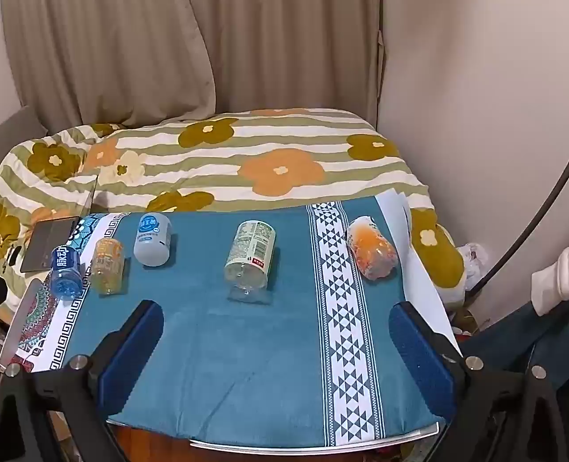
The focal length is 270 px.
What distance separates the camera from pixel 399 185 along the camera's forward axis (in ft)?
2.62

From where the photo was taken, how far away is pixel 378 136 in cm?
109.8

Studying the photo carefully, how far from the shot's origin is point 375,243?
0.38 metres

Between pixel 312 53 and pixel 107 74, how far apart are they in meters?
1.16

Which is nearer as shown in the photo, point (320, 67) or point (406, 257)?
point (406, 257)

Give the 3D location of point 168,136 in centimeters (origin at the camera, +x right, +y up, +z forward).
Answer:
(-53.6, 43.5, 112.5)

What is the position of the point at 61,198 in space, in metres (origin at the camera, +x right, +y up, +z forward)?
(-0.948, 0.134, 0.866)

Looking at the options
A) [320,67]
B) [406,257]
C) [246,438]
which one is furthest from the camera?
[320,67]

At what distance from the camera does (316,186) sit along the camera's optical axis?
0.86 metres

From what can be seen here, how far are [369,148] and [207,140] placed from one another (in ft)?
2.20

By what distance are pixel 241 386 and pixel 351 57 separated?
155.6 cm

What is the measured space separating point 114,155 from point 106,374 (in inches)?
52.21

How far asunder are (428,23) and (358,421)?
4.119 feet

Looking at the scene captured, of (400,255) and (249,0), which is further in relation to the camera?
(249,0)

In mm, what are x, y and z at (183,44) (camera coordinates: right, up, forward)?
(-481, 904, 1020)

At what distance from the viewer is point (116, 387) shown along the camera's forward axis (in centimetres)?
6.2

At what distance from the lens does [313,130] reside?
3.697ft

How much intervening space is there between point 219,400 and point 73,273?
31.2 cm

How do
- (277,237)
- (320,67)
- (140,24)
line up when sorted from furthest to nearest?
(320,67) > (140,24) > (277,237)

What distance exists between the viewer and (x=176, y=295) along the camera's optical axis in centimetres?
38.4

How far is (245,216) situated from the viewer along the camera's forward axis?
1.664ft

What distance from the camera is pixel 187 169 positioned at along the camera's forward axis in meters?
0.96

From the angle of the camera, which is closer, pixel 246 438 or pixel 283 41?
pixel 246 438
